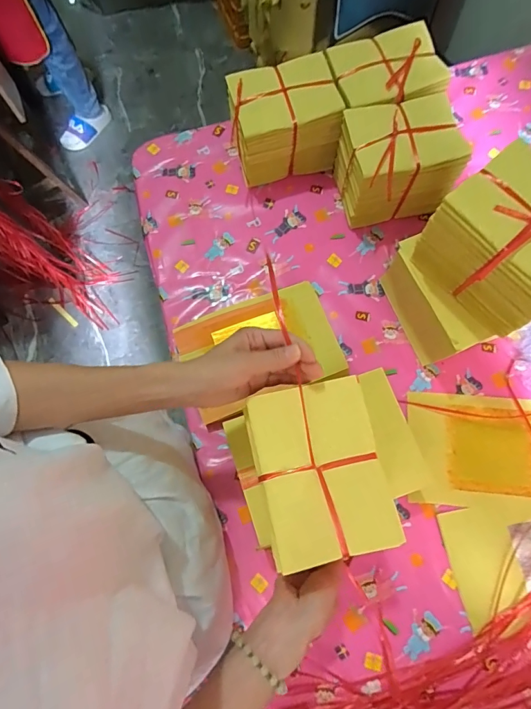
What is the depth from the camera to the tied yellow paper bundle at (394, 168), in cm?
64.6
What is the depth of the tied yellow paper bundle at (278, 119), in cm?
67.3
